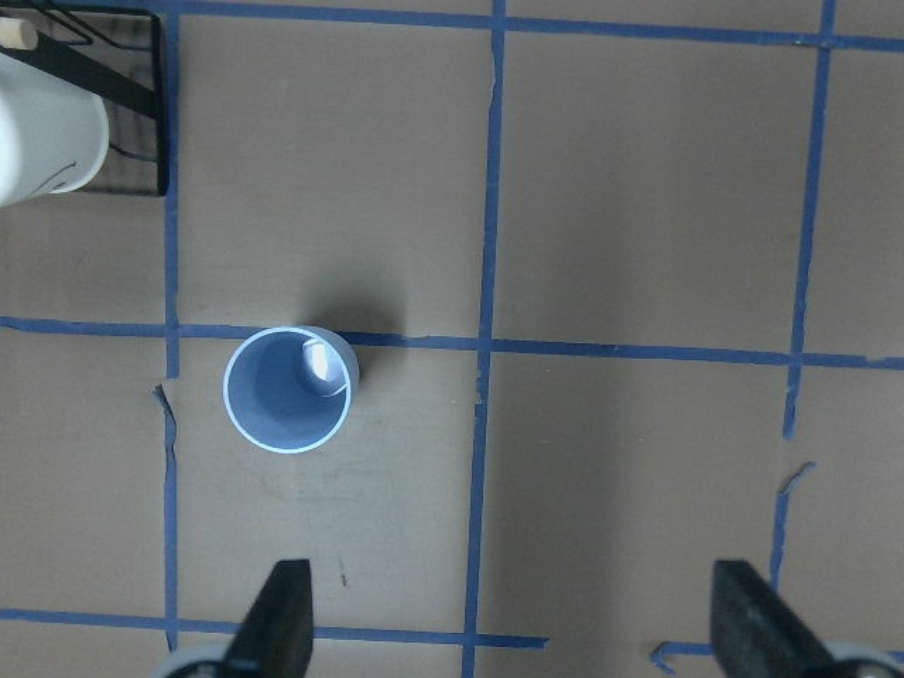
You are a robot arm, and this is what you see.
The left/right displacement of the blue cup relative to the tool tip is 5.6 inches to the left.
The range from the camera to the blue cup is 19.7 inches.
